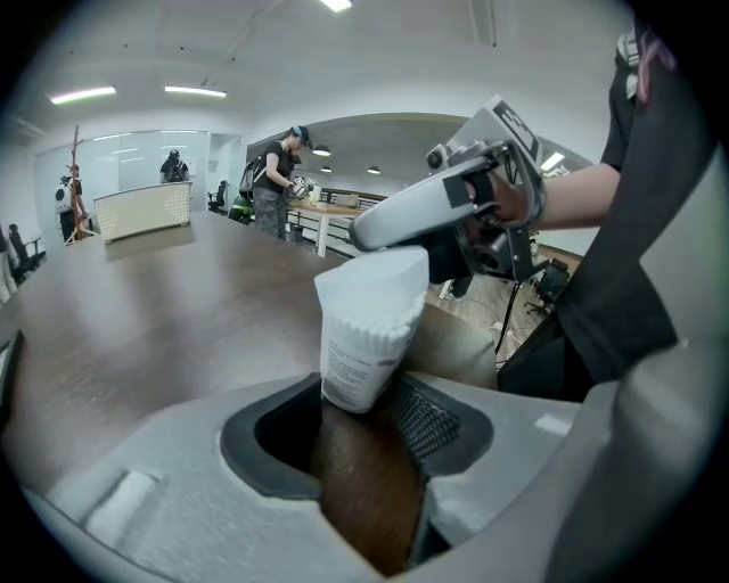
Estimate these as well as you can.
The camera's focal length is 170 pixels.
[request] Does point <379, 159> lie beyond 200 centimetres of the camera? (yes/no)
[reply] Yes
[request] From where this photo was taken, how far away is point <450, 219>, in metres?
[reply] 0.096 metres, roughly.
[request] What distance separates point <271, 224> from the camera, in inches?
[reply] Maybe 58.1 inches.
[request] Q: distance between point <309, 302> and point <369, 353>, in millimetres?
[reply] Straight line: 132 millimetres.
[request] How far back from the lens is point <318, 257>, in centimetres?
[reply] Looks like 32.4 centimetres.
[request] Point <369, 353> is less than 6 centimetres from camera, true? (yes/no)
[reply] No
